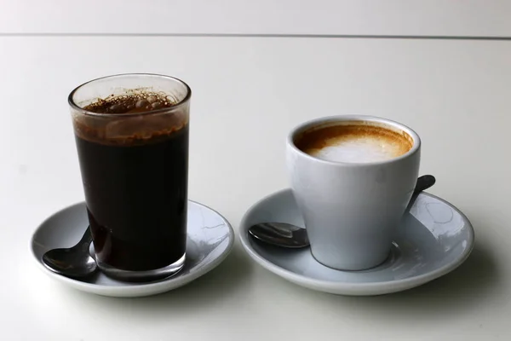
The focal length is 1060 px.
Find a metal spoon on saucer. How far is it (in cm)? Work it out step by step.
Location: (300, 234)
Endpoints: (255, 238), (434, 182)
Span in the image = sqrt((434 - 255)^2 + (238 - 182)^2) = 188 px
True span ≈ 10.5 cm
Distance = focal length * true span / span in the image = 1060 * 10.5 / 188 = 59.2 cm
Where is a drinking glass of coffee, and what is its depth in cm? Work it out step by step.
Location: (134, 171)
Endpoints: (127, 74), (142, 279)
Span in the image = sqrt((142 - 127)^2 + (279 - 74)^2) = 206 px
True span ≈ 10.7 cm
Distance = focal length * true span / span in the image = 1060 * 10.7 / 206 = 55.1 cm
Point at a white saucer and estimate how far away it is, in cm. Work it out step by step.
Location: (404, 262)
Endpoints: (246, 249), (473, 245)
Span in the image = sqrt((473 - 246)^2 + (249 - 245)^2) = 227 px
True span ≈ 12.3 cm
Distance = focal length * true span / span in the image = 1060 * 12.3 / 227 = 57.4 cm
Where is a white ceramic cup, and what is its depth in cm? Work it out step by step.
Location: (353, 199)
Endpoints: (346, 268), (359, 115)
Span in the image = sqrt((359 - 346)^2 + (268 - 115)^2) = 154 px
True span ≈ 8.1 cm
Distance = focal length * true span / span in the image = 1060 * 8.1 / 154 = 55.8 cm
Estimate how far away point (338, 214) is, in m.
0.559
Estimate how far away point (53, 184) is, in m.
0.713
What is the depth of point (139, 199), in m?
0.549
